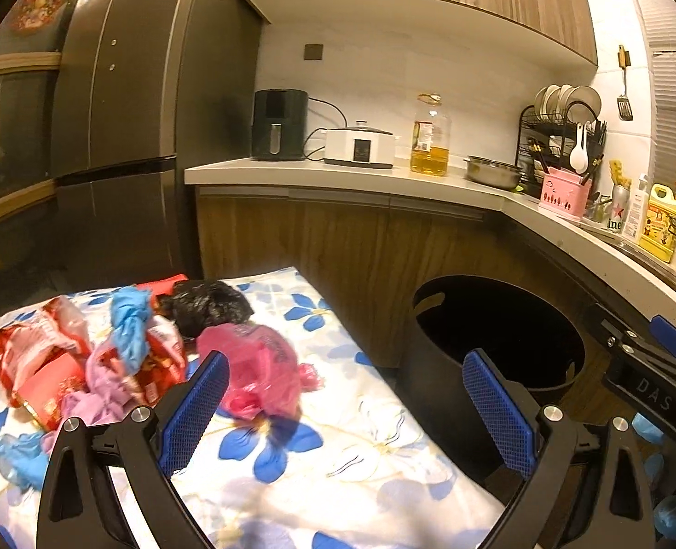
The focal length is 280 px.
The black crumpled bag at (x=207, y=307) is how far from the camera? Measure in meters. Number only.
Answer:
0.303
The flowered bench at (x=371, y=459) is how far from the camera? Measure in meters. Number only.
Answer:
0.204
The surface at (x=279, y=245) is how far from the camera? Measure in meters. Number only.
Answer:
0.867
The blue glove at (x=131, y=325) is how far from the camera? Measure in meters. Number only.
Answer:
0.185
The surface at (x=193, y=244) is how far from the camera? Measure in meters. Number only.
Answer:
0.889
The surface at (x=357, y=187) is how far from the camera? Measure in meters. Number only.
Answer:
0.759
